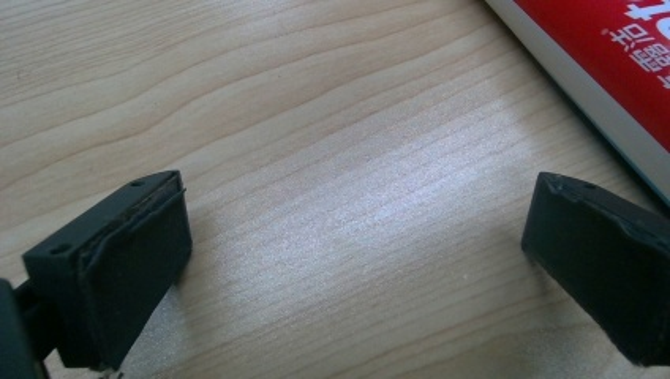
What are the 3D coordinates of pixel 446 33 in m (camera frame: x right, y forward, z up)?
(0.042, 0.130, 0.060)

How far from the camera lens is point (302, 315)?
92mm

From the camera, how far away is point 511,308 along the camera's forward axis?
0.308 feet

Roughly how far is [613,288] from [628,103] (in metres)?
0.068

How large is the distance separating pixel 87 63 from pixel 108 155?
0.132 feet

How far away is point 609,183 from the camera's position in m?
0.108

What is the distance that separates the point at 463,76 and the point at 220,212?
96 mm

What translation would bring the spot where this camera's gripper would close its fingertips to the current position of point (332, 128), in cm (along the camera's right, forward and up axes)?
(-1.1, 0.2, 2.2)

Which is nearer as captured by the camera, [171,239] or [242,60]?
[171,239]

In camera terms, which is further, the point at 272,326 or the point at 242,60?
the point at 242,60

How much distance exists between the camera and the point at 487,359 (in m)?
0.089

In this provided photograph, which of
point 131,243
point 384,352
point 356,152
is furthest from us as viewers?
point 356,152

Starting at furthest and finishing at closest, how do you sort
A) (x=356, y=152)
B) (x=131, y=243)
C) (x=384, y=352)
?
(x=356, y=152) → (x=384, y=352) → (x=131, y=243)

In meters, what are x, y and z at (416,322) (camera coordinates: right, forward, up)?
(0.022, 0.092, -0.036)

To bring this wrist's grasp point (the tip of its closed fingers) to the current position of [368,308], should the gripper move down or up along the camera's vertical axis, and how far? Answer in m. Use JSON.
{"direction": "down", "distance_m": 0.031}

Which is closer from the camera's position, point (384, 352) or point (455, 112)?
point (384, 352)

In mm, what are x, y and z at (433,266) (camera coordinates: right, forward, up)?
(28, 98, -22)

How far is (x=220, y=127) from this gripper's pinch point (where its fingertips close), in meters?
0.053

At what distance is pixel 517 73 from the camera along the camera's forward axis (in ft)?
0.407

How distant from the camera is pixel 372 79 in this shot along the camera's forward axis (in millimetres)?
121

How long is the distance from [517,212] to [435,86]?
0.167ft

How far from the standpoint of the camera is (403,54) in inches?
4.96

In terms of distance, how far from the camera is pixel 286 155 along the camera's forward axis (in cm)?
11.0

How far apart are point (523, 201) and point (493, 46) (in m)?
0.062

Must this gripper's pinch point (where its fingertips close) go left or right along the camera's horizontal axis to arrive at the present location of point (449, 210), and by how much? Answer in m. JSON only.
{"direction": "right", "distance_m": 0.025}

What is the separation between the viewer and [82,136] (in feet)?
0.364
